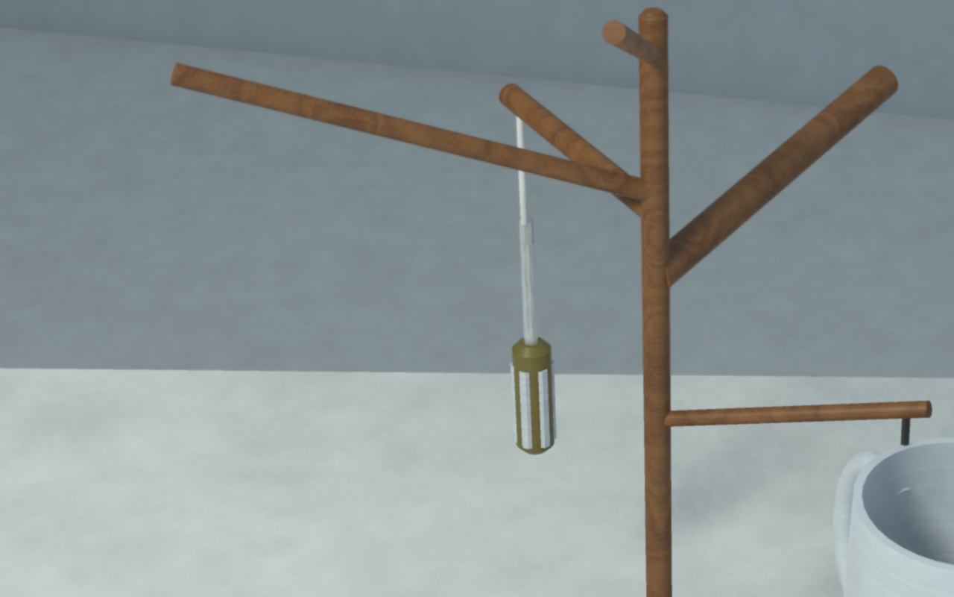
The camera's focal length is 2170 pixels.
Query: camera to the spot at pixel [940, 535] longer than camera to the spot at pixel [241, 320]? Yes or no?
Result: no
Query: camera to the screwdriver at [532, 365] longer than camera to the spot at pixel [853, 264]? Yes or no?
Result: no
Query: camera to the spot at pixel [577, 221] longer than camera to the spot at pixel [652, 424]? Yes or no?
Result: yes
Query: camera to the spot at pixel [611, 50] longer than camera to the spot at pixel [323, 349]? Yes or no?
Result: yes
